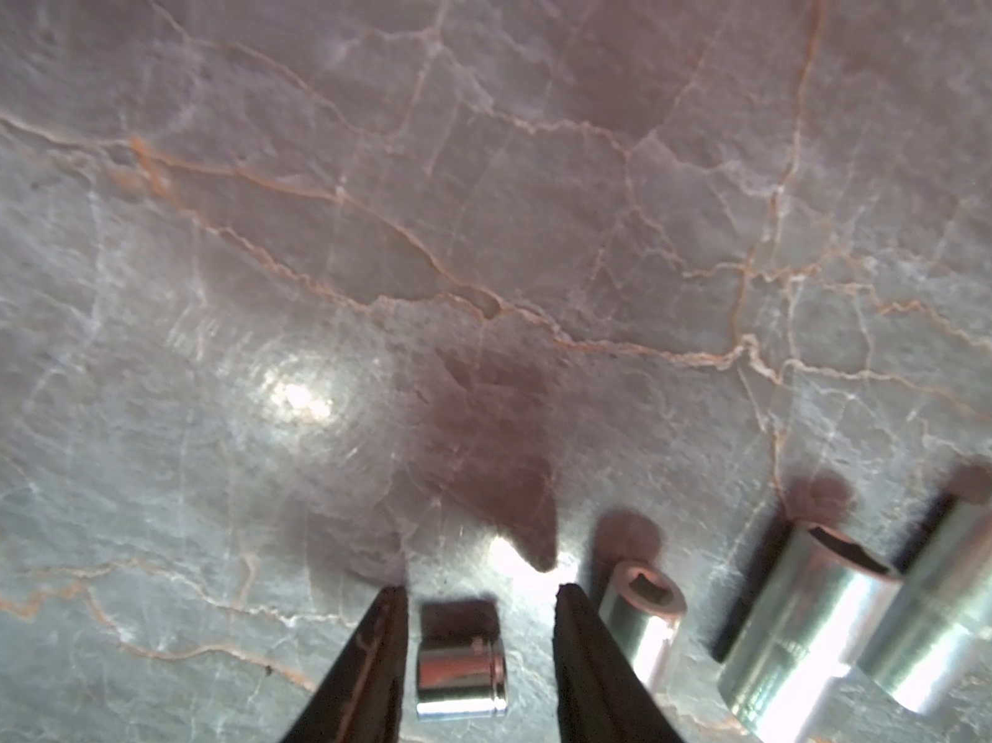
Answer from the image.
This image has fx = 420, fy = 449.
Operator: Compared with the shorter socket near (x=460, y=670), is the long silver socket near (x=829, y=593) further right or left in the photo?
Robot: Right
Operator: Approaching the shorter socket near (x=460, y=670): gripper up or down in frame?
Robot: Down
